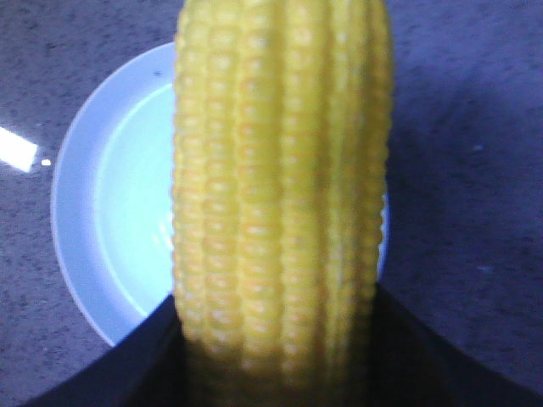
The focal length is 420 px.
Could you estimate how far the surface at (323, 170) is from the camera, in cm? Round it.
That's 8 centimetres.
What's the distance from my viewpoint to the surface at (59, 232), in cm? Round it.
It's roughly 24 centimetres from the lens.
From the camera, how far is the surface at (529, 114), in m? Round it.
It's roughly 0.21 metres from the lens.
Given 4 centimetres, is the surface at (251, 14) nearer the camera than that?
no
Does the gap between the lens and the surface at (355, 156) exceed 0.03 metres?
yes
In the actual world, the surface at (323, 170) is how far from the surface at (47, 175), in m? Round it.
About 0.24 metres, straight-line.
